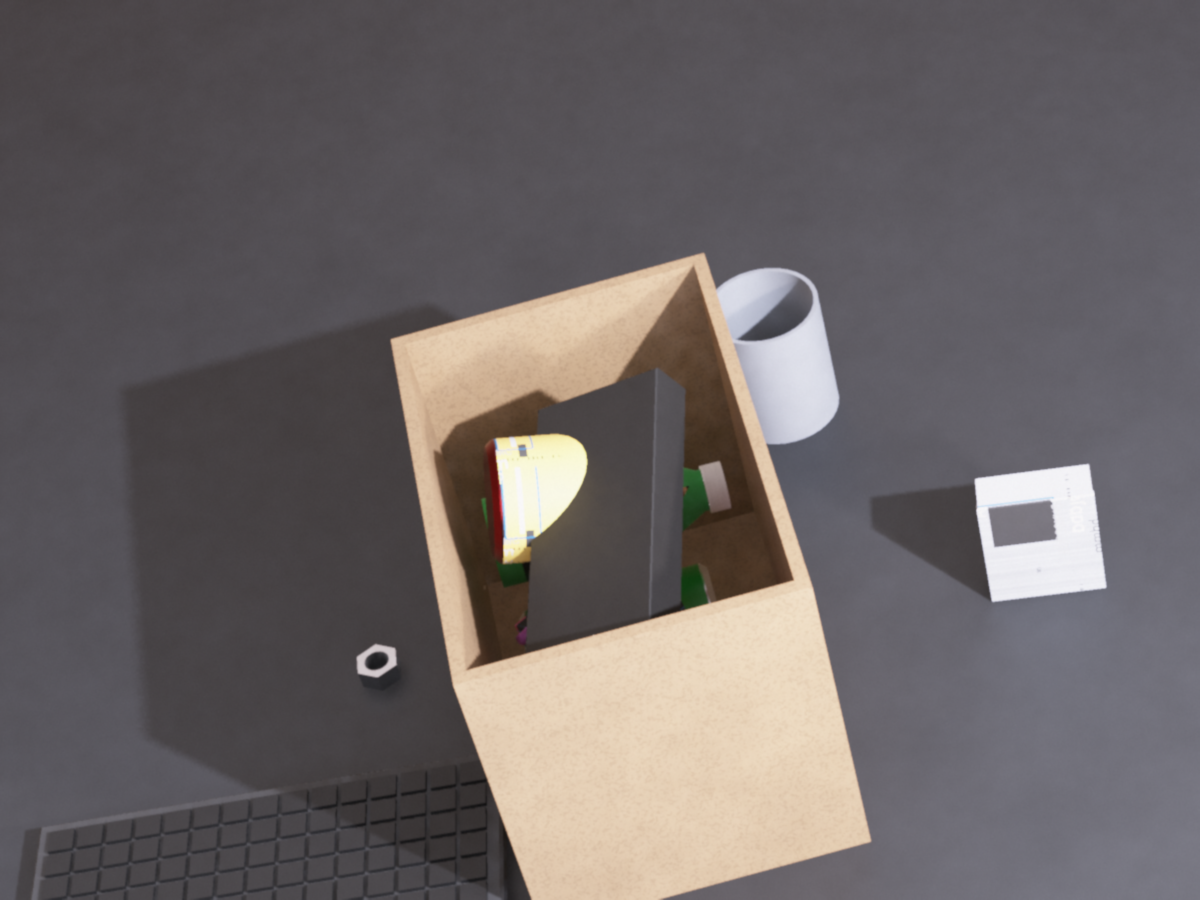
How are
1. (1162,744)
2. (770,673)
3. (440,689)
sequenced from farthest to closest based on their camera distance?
(440,689) > (1162,744) > (770,673)

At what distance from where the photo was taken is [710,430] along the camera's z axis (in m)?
1.838

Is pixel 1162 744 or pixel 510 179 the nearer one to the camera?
pixel 1162 744

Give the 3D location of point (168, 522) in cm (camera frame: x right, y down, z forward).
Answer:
(-30.5, 5.1, 201.2)

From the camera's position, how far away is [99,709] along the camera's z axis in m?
1.891

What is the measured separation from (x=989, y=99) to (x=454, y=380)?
59.2 centimetres

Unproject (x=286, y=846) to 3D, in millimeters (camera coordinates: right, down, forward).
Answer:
(-192, 243, 1747)

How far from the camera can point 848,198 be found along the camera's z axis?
6.935 feet

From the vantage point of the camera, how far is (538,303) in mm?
1751

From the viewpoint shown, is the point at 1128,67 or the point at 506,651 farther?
the point at 1128,67

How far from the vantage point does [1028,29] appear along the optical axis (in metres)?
2.217

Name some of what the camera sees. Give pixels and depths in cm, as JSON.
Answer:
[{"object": "mug", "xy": [785, 361], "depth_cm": 188.9}]

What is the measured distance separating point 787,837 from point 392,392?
21.54 inches

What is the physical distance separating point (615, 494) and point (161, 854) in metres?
0.384

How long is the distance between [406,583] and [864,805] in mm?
381

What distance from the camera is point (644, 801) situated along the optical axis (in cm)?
162.0

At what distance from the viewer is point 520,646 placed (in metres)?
1.848

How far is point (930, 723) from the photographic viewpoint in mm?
1733
